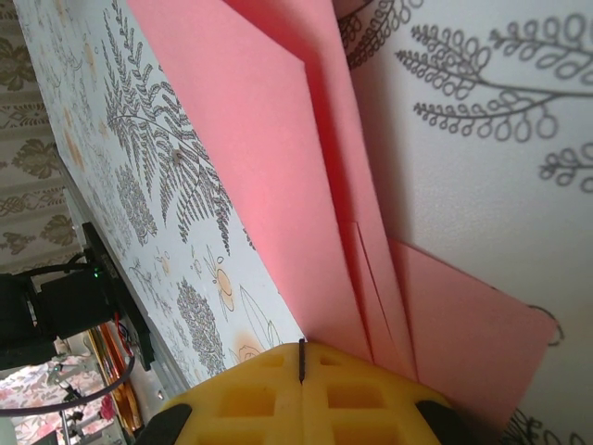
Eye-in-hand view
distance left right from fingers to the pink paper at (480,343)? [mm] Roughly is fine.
right by 26 mm
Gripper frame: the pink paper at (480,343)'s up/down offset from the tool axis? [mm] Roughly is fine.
up by 32 mm
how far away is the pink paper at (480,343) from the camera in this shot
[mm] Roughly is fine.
around 55 mm
